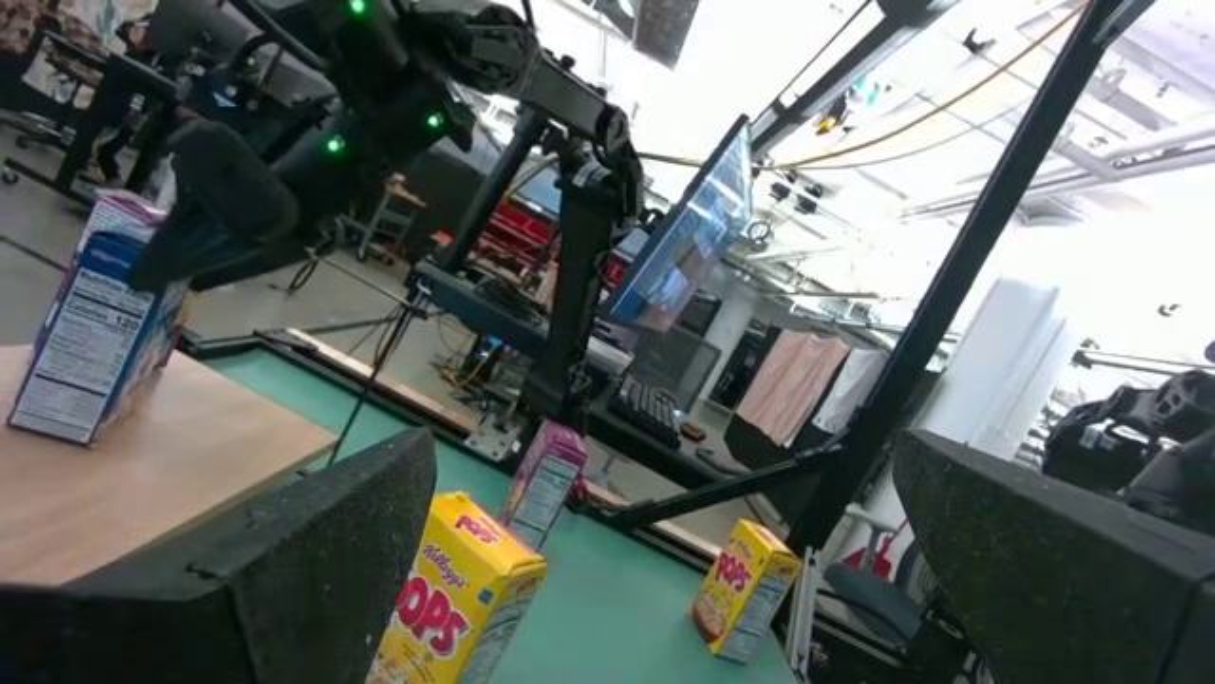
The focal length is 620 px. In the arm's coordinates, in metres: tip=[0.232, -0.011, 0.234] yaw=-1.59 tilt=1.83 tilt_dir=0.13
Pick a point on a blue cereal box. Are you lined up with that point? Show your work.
Blue cereal box: at (107, 335)
Where the gripper would land, going straight down: below the image
Gap right in the image ≈ -0.269 m
Gap up in the image ≈ 0.235 m
Image right, in the arm's axes = (cos(yaw), sin(yaw)) = (cos(-1.59), sin(-1.59)) = (-0.019, -1.000)
Image up, in the arm's axes = (-sin(yaw), cos(yaw)) = (1.000, -0.019)
Move = gap right × image right + gap up × image up = -0.269 × (-0.019, -1.000) + 0.235 × (1.000, -0.019) = (0.240, 0.265) m
Goal = tip + move = (0.232, -0.011) + (0.240, 0.265) = (0.472, 0.254) m
Distance to move = √(0.240² + 0.265²) = 0.358 m
Lined up (within 0.02 m)? 0.358 ≥ 0.02, so no
